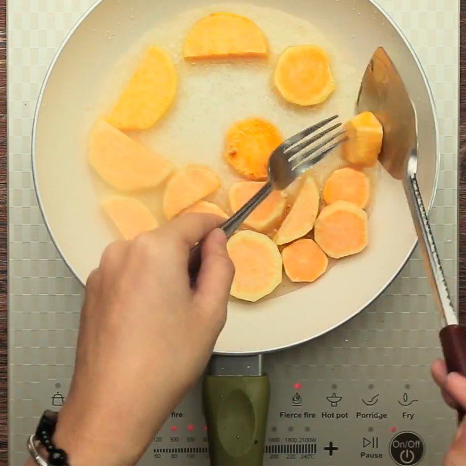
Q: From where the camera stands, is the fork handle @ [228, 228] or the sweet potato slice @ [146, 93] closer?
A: fork handle
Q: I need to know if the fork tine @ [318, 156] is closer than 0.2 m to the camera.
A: No.
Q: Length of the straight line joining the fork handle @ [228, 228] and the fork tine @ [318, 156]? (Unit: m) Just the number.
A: 0.118
